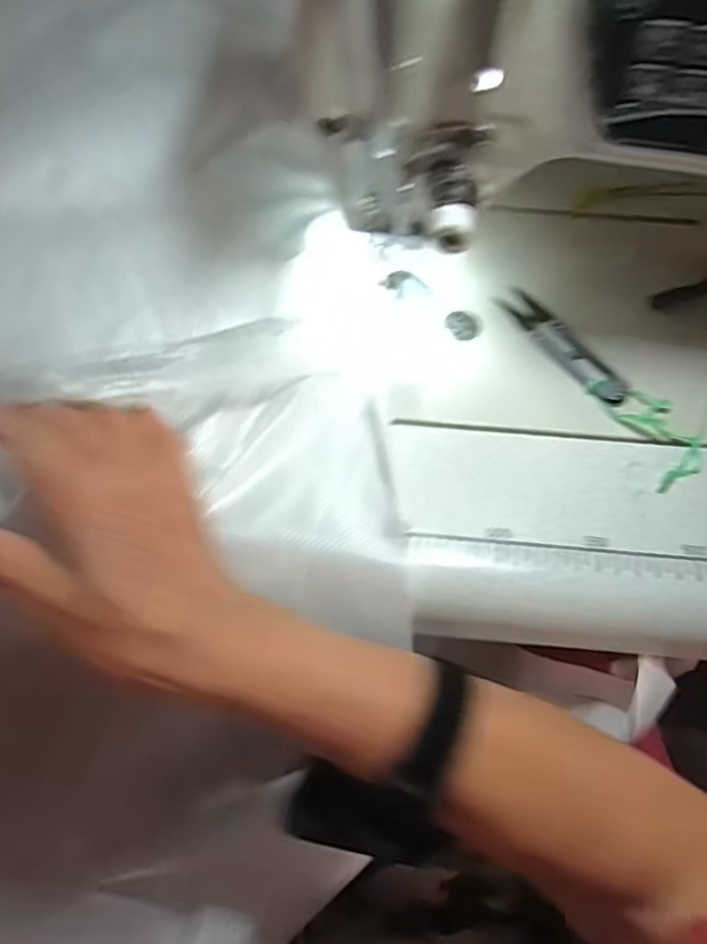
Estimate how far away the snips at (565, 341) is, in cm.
37.9
